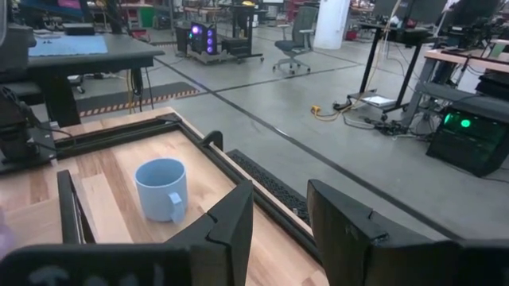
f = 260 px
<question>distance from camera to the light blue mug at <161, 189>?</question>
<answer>414mm</answer>
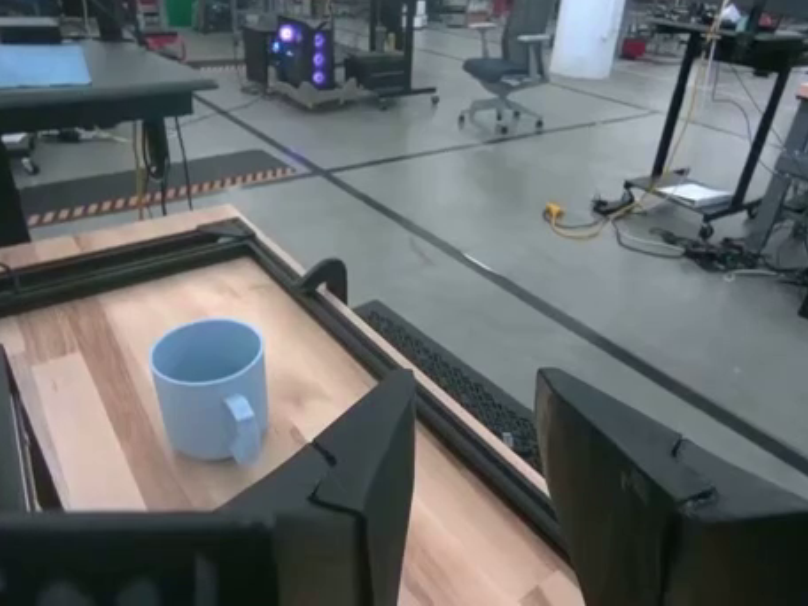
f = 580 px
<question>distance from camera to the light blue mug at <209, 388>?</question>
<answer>414mm</answer>
